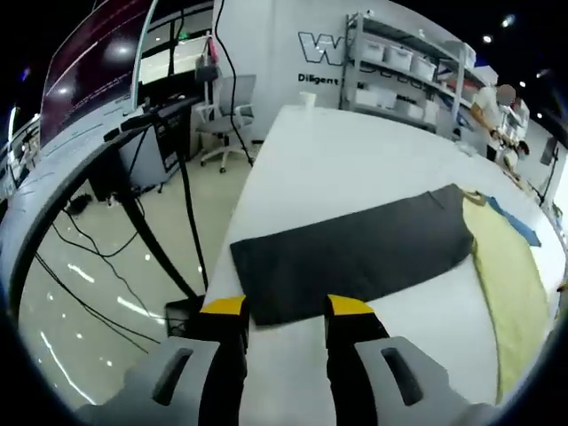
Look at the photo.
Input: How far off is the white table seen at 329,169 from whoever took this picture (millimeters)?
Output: 298
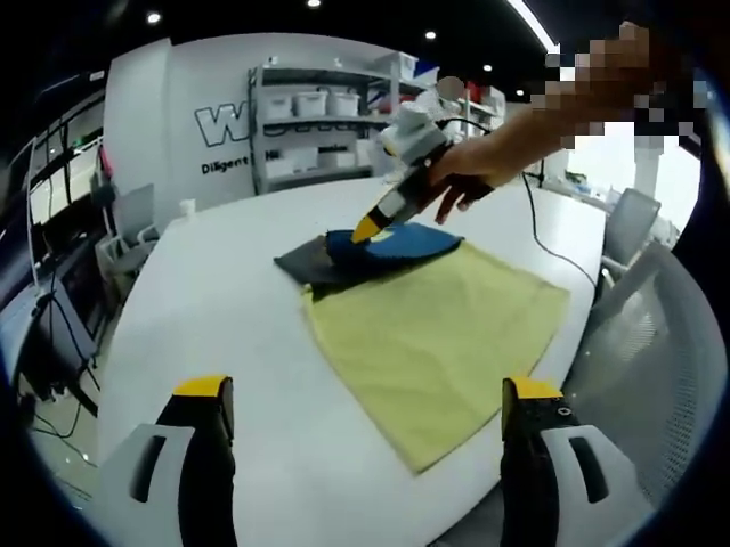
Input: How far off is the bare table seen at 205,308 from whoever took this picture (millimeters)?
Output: 290
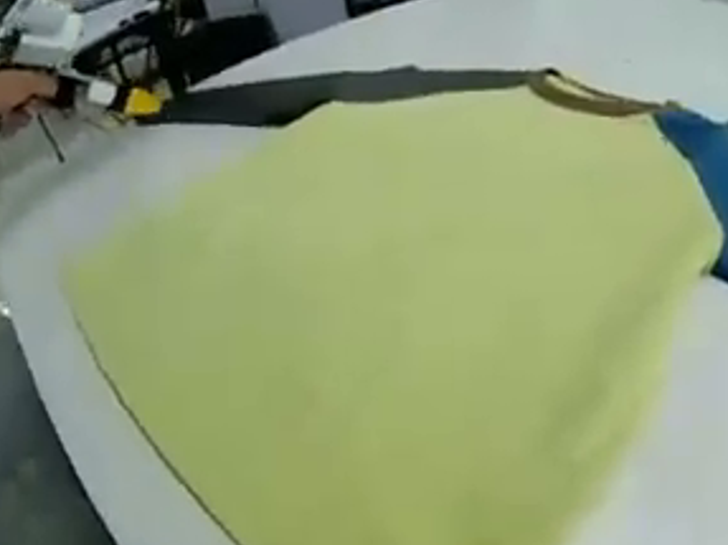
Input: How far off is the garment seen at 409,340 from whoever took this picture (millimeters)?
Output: 237
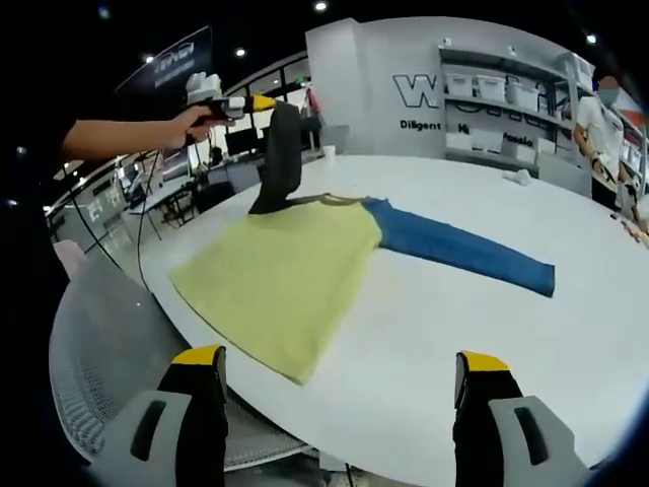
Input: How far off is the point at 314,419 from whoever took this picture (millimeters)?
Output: 141
